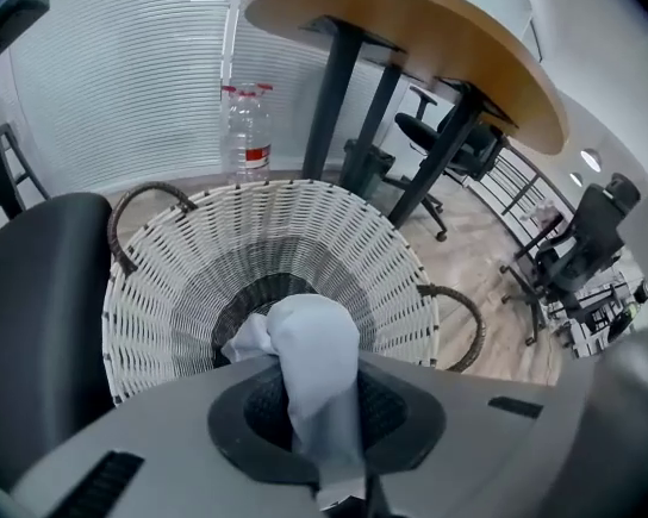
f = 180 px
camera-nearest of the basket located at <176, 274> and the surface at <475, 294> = basket located at <176, 274>
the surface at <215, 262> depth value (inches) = 12.3
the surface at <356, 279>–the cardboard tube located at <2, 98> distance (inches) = Not found.
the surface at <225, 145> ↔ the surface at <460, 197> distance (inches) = 99.5
